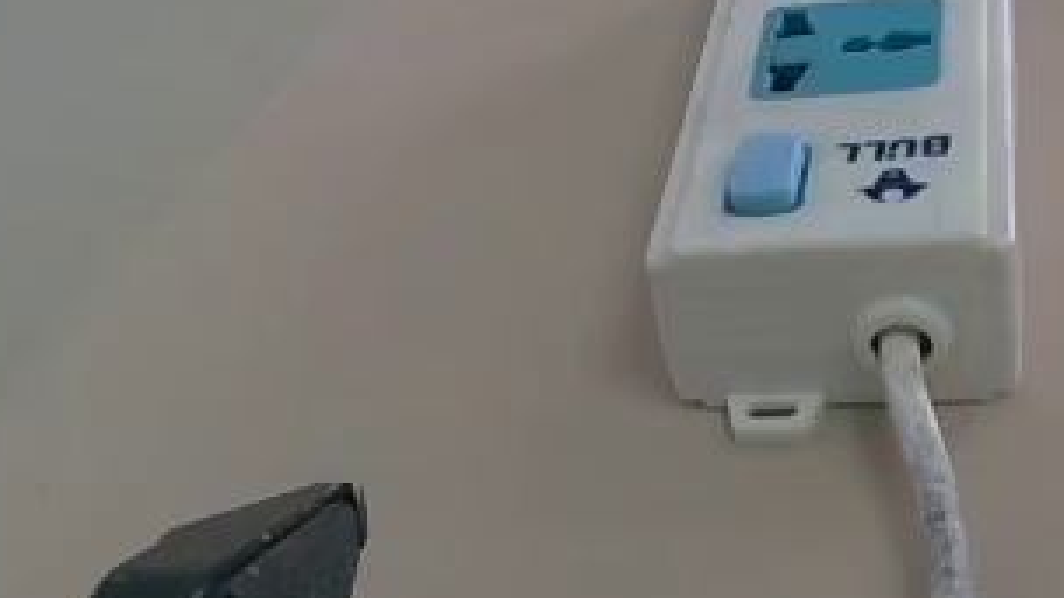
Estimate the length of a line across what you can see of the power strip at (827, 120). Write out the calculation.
Real span ≈ 5.4 cm
Endpoints: (683, 124), (1012, 115)
Span in pixels = √((1012 - 683)² + (124 - 115)²) = 329 px
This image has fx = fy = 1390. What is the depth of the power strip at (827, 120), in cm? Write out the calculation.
Depth = focal length × real span / span in pixels = 1390 × 5.4 / 329 = 22.8 cm
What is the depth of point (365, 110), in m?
0.33
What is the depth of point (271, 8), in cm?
37.9
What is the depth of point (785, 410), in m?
0.22
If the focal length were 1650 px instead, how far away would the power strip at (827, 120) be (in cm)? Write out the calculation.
Depth = focal length × real span / span in pixels = 1650 × 5.4 / 329 = 27.1 cm
